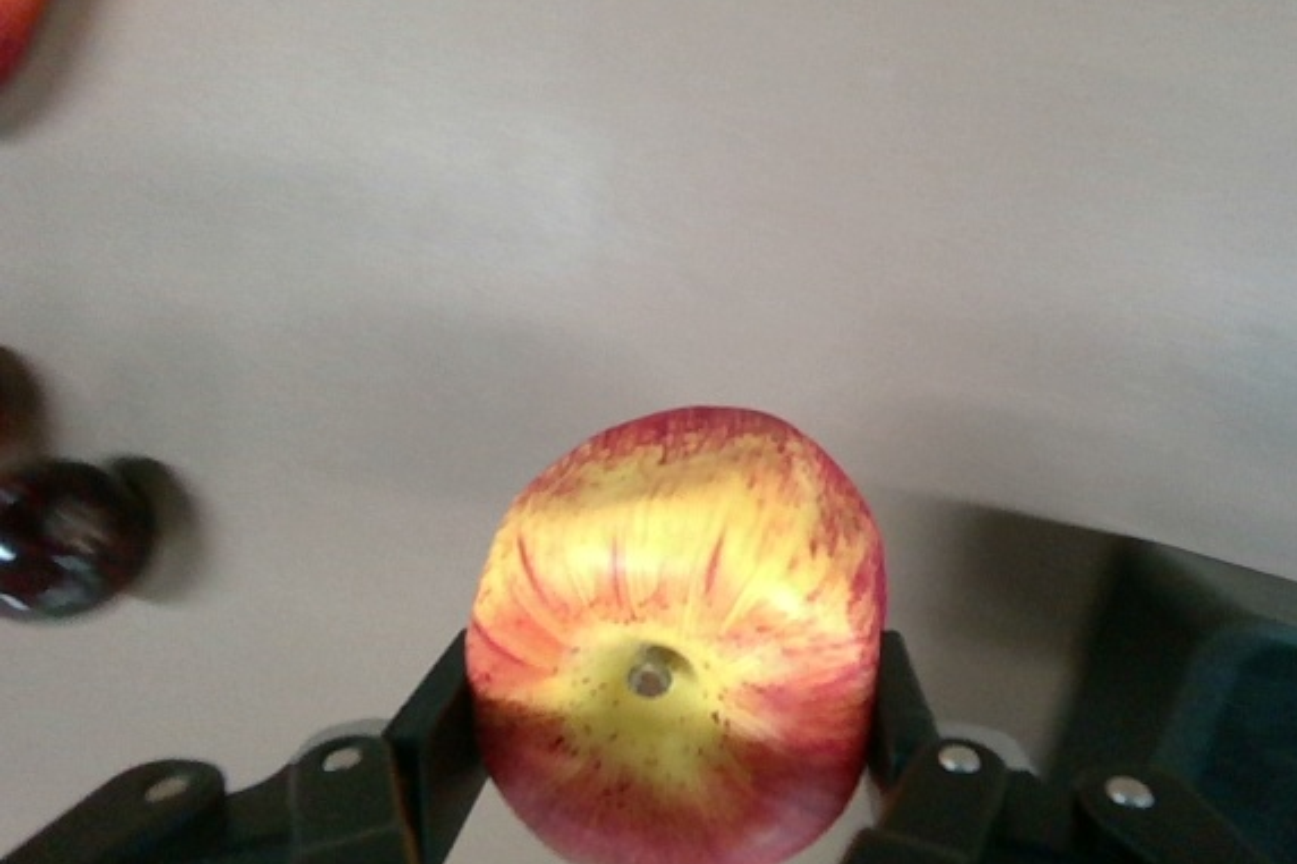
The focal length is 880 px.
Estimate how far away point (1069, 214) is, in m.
0.30
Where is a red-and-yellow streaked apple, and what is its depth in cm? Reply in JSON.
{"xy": [676, 640], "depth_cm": 12.6}
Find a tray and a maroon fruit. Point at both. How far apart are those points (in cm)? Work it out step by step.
Tray: pixel (1293, 717), depth ≈ 30.6 cm
Maroon fruit: pixel (71, 534), depth ≈ 31.3 cm
Offset in the image plane ≈ 44.0 cm
Depth offset = 31.3 − 30.6 = 0.7 cm
Distance = √(offset in the image plane² + depth offset²) = √(44.0² + 0.7²) = 44.0 cm
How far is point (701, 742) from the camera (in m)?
0.13
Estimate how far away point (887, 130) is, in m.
0.30
